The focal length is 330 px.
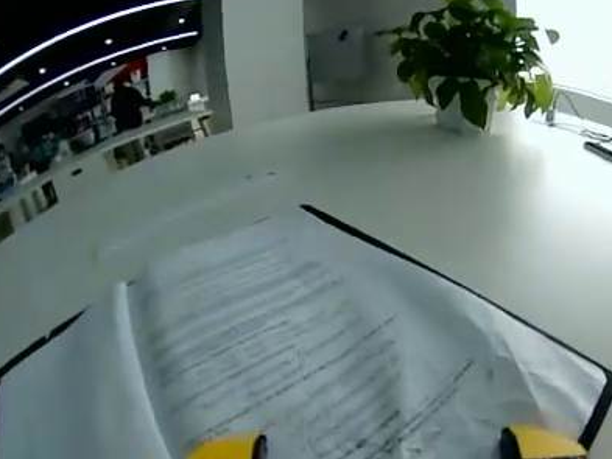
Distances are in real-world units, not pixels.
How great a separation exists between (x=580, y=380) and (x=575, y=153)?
0.66 m

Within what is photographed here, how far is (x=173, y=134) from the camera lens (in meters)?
3.65

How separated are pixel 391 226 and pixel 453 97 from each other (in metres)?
0.45

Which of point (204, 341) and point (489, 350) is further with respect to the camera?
point (204, 341)

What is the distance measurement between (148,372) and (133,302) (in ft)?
0.26

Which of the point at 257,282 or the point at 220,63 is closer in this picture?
the point at 257,282

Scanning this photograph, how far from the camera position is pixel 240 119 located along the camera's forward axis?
2636 mm

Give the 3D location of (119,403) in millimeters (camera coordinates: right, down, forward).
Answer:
(-114, 89, 146)

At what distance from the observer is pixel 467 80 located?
1.781ft

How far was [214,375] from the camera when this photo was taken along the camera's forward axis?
15.5cm

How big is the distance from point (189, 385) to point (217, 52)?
289.6cm

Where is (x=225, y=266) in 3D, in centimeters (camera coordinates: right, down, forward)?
(-6.3, 2.7, 24.8)

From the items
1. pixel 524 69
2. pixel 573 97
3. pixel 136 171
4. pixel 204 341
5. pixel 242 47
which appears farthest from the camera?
pixel 242 47

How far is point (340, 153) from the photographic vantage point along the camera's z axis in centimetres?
54.0

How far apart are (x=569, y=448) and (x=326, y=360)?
0.387 feet

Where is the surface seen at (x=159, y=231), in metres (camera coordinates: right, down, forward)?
(-0.178, -0.005, 0.371)

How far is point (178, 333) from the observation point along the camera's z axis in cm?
18.8

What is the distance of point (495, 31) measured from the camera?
1.677 feet

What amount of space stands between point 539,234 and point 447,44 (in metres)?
0.49

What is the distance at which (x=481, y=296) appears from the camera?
7.42 inches

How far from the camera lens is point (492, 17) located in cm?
51.7

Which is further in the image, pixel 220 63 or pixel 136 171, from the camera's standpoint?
pixel 220 63

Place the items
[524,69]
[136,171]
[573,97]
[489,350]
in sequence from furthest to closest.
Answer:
[573,97], [136,171], [524,69], [489,350]
